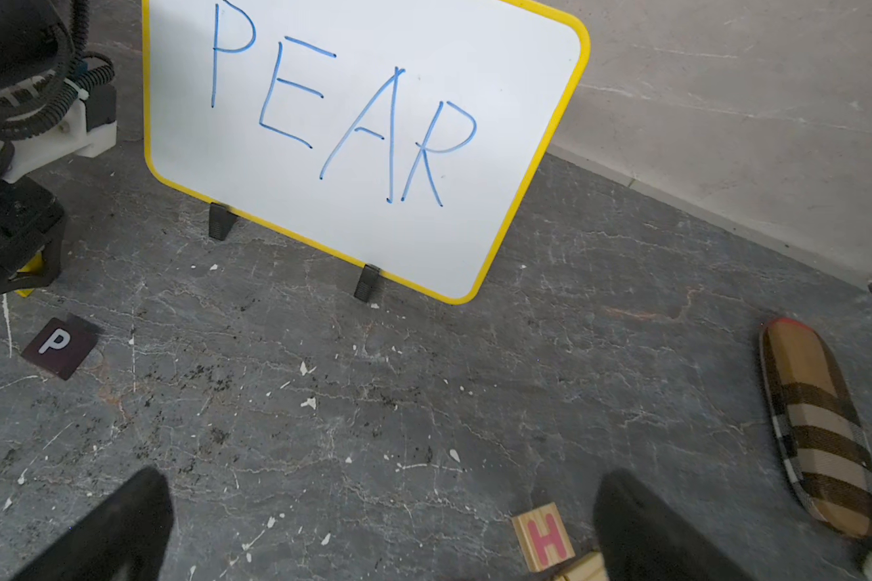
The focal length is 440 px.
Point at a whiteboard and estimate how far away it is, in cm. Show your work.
Position in the image: (359, 86)
Endpoints: (144, 22), (535, 168)
Apparent size = √((535 - 144)² + (168 - 22)²) = 417 px
Physical size ≈ 29.6 cm
Depth = focal length · physical size / apparent size = 440 · 29.6 / 417 = 31.2 cm
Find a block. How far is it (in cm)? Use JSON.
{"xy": [539, 526], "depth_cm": 29.4}
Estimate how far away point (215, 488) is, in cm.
28.7
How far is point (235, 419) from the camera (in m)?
0.310
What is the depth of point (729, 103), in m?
0.443
